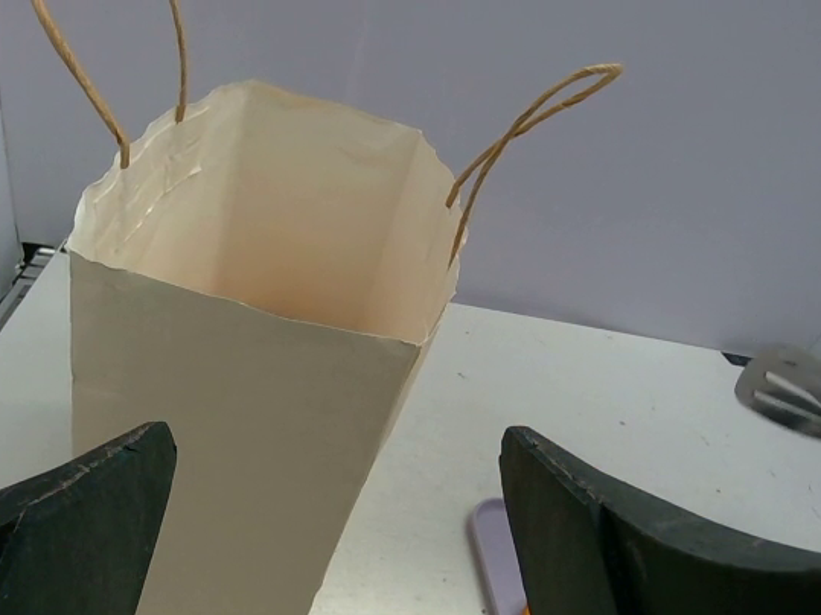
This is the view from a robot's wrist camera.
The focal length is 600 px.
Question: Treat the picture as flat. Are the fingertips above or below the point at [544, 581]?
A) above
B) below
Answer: A) above

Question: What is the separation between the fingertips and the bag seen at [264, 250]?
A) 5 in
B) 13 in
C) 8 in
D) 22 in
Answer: B) 13 in

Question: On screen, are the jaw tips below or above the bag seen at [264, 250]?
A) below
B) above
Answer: A) below

